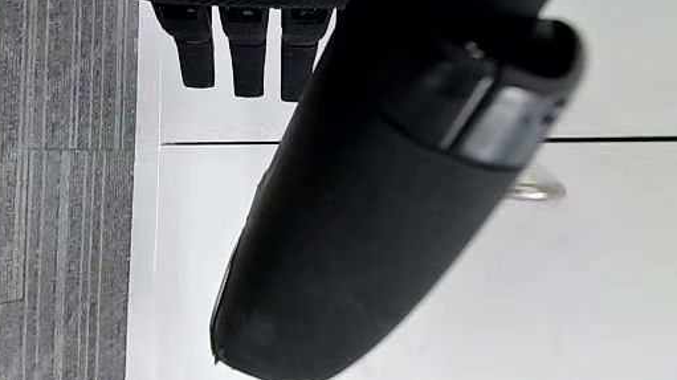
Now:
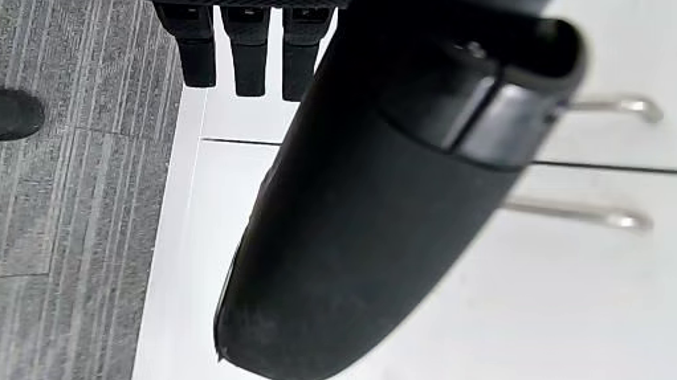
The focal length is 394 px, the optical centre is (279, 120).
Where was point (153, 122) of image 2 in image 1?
[110, 132]
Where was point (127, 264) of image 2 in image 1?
[104, 277]
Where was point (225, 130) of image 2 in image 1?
[183, 134]
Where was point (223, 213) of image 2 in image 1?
[190, 217]
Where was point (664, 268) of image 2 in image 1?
[577, 232]
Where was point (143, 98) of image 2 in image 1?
[97, 109]
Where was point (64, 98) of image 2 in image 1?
[12, 121]
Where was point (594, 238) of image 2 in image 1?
[514, 210]
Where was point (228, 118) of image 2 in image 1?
[184, 121]
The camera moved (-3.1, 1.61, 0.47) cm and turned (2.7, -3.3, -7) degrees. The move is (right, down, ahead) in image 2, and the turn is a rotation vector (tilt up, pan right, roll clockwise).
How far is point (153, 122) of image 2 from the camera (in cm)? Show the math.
Same point in image 1: (110, 132)
Lens distortion: small
Without the rotation = (110, 132) rotated by (-2.7, 3.3, 7) degrees = (135, 131)
Parallax in x = 135 - 153 = -18 px
Pixels from centre = 135 - 279 = -144 px
Depth = (focal length · move right - pixels from centre · move ahead) / parallax = (394 · (-3.1) - (-144) · 0.47) / (-18) = (-1221.4 - (-67.68)) / (-18) = -1153.72 / (-18) = 64.1 cm
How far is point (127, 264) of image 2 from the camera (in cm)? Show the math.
Same point in image 1: (104, 277)
Lens distortion: small
Without the rotation = (104, 277) rotated by (-2.7, 3.3, 7) degrees = (109, 273)
Parallax in x = 109 - 127 = -18 px
Pixels from centre = 109 - 279 = -170 px
Depth = (focal length · move right - pixels from centre · move ahead) / parallax = (394 · (-3.1) - (-170) · 0.47) / (-18) = (-1221.4 - (-79.9)) / (-18) = -1141.5 / (-18) = 63.4 cm
